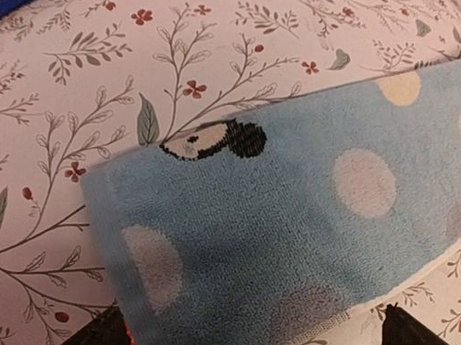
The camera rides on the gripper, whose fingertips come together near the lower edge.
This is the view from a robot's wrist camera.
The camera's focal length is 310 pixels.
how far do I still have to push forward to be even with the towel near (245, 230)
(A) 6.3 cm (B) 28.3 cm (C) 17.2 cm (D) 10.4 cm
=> (A)
